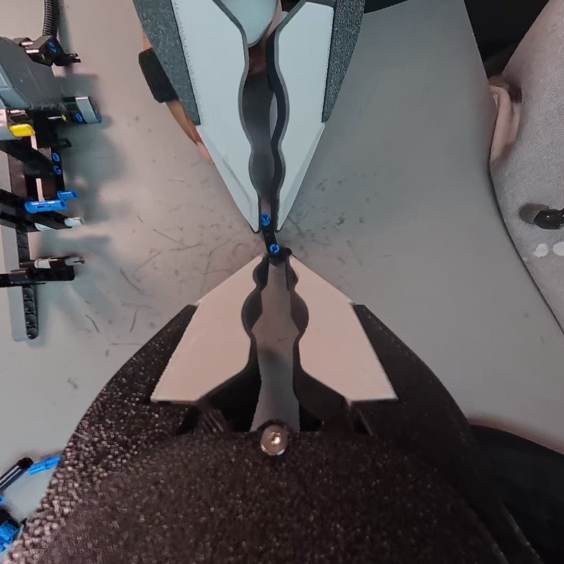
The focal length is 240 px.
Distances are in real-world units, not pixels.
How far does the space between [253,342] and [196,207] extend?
0.400 ft

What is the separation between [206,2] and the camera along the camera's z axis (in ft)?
0.31

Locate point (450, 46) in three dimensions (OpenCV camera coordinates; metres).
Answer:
(0.135, -0.189, 0.197)

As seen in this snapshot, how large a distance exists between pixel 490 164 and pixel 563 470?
194 mm

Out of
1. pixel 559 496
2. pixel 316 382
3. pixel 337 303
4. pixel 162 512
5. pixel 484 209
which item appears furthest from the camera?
pixel 484 209

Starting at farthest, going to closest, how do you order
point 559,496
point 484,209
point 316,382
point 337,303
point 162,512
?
point 484,209, point 559,496, point 337,303, point 316,382, point 162,512

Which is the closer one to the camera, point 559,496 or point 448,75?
point 559,496

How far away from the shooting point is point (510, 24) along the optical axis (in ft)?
0.92

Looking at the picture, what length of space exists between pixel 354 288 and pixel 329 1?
138 mm

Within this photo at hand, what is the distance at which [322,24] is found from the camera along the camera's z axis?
10.5cm

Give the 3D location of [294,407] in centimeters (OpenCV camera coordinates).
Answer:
(0.8, 7.7, 14.7)

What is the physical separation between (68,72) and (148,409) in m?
0.25

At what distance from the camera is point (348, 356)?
7.5cm

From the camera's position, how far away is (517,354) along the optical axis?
6.19 inches

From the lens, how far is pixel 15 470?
0.13 m

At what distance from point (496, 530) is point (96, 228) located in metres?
0.21

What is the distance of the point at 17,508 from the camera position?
131 millimetres

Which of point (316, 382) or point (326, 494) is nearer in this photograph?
point (326, 494)

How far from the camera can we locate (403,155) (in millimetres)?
179

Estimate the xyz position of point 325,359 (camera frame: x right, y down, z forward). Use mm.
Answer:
(14, 24, 74)

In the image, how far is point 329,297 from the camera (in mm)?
101

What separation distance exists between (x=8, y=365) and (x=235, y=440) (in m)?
0.18

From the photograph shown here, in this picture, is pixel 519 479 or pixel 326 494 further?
pixel 519 479
